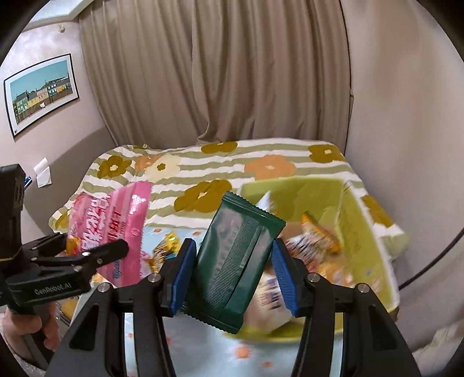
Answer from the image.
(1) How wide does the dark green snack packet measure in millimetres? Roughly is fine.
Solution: 44
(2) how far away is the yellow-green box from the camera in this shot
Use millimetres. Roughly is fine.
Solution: 283
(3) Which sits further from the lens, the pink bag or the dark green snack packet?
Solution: pink bag
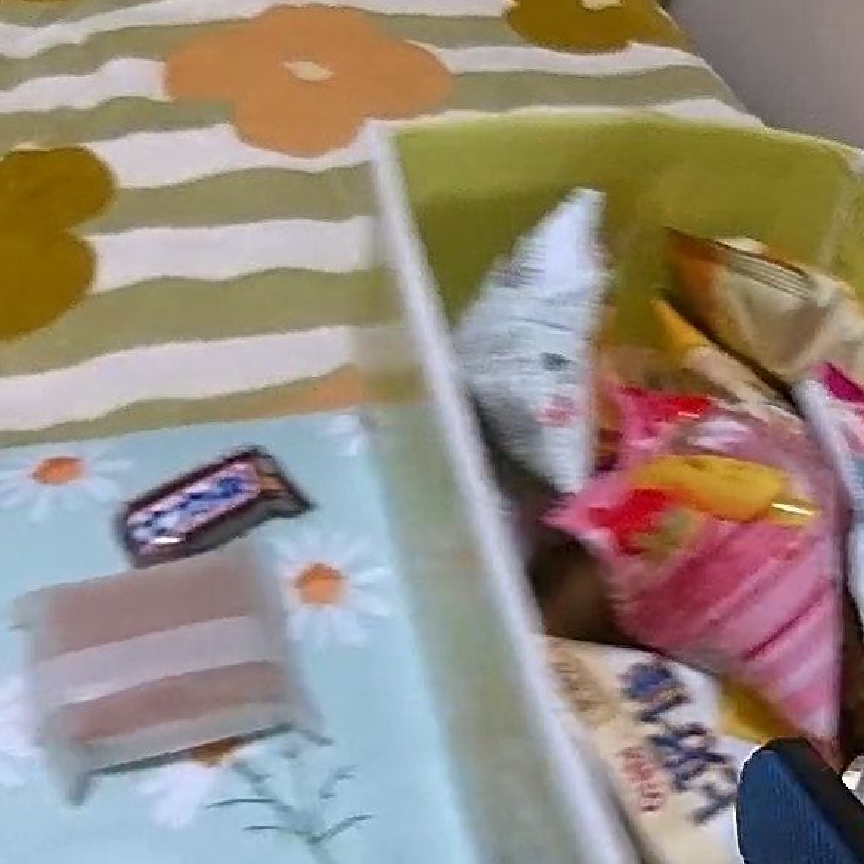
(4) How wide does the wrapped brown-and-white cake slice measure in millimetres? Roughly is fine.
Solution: 96
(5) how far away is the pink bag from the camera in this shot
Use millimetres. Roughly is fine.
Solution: 235
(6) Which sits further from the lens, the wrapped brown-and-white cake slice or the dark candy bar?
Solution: dark candy bar
